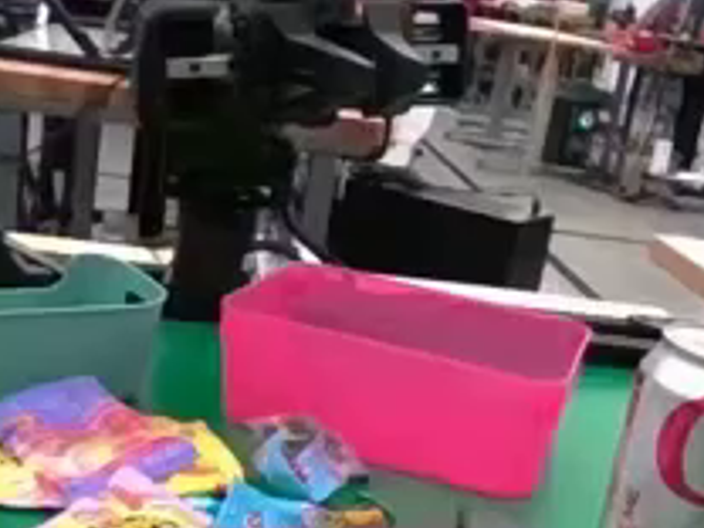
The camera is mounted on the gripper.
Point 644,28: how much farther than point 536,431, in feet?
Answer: Point 644,28 is farther by 10.1ft.
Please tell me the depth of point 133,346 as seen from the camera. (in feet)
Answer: Roughly 2.0ft.
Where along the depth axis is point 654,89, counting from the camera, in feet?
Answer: It's 11.9ft away.
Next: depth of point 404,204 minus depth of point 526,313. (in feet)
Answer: Approximately 5.0ft.
